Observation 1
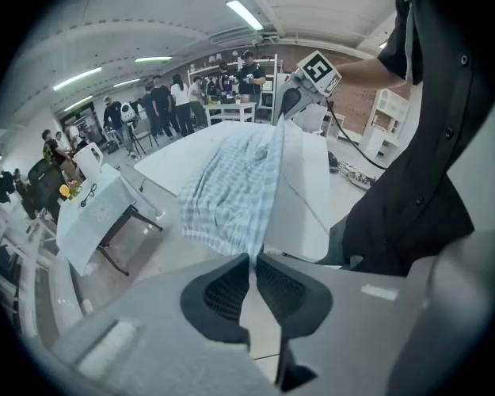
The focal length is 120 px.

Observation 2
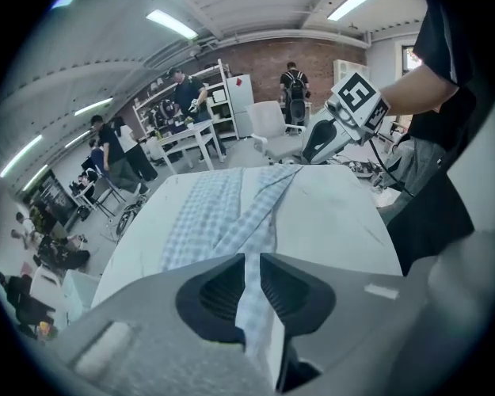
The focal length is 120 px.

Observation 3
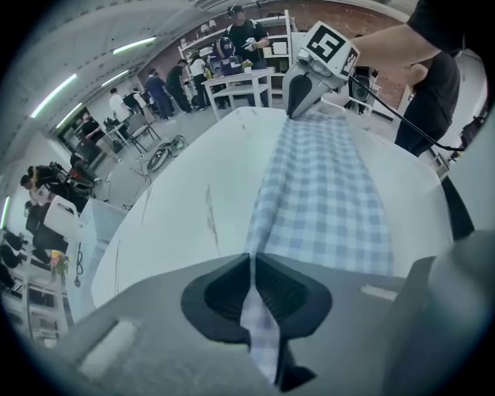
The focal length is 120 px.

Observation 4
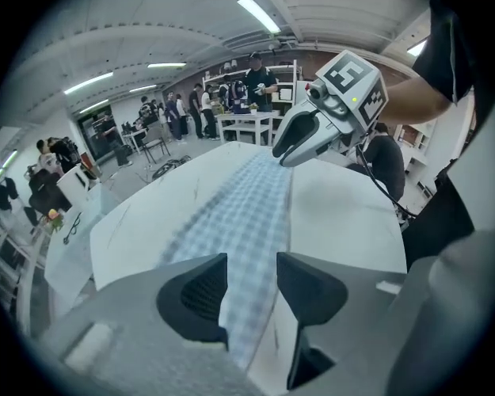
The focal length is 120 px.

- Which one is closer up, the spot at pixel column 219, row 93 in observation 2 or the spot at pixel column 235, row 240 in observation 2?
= spot at pixel column 235, row 240 in observation 2
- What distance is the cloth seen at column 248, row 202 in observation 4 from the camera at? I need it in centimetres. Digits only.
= 25.8
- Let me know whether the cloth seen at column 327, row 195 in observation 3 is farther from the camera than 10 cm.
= yes
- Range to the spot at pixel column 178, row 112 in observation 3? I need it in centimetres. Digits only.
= 313.5
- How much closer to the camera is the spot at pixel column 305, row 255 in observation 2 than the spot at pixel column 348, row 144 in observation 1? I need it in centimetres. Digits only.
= 238.6
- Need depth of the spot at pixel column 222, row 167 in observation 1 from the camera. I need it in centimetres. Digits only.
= 32.4
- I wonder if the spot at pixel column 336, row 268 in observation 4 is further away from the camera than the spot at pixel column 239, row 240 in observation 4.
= no
